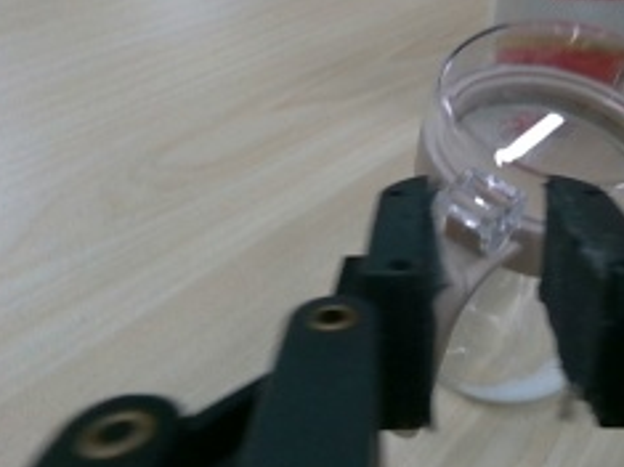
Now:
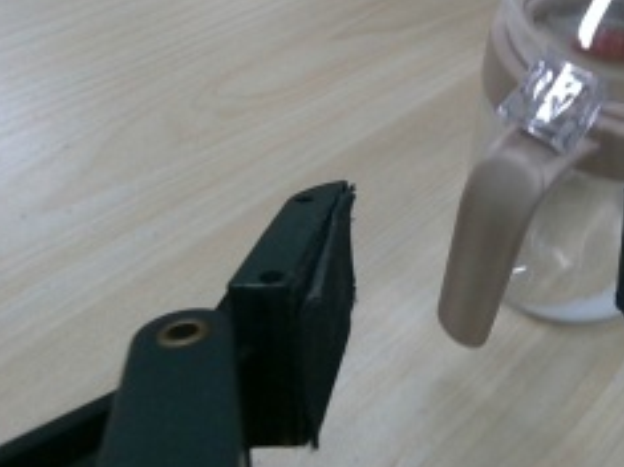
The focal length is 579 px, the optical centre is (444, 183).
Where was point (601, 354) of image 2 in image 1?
[535, 434]
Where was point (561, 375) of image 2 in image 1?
[495, 458]
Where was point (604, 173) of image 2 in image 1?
[527, 271]
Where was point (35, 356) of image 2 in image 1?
out of view
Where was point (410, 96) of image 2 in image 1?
[353, 168]
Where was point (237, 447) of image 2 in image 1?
on the gripper
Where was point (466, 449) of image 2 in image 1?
out of view
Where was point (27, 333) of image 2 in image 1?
out of view
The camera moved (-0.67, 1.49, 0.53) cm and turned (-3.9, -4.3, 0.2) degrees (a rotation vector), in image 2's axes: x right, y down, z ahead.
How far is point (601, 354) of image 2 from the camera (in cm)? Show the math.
Same point in image 1: (535, 434)
Lens distortion: small
With the camera's turn undone = (535, 434) rotated by (3.9, 4.3, -0.2) degrees = (578, 391)
Disparity in y = 391 - 354 = 37 px
Pixels from centre = 391 - 183 = 208 px
Depth = (focal length · move down - pixels from centre · move ahead) / disparity = (579 · 1.49 - 208 · 0.53) / 37 = (862.71 - 110.24) / 37 = 752.47 / 37 = 20.3 cm
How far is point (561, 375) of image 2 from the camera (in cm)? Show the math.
Same point in image 1: (495, 458)
Lens distortion: small
With the camera's turn undone = (495, 458) rotated by (3.9, 4.3, -0.2) degrees = (538, 413)
Disparity in y = 413 - 375 = 38 px
Pixels from centre = 413 - 183 = 230 px
Depth = (focal length · move down - pixels from centre · move ahead) / disparity = (579 · 1.49 - 230 · 0.53) / 38 = (862.71 - 121.9) / 38 = 740.81 / 38 = 19.5 cm
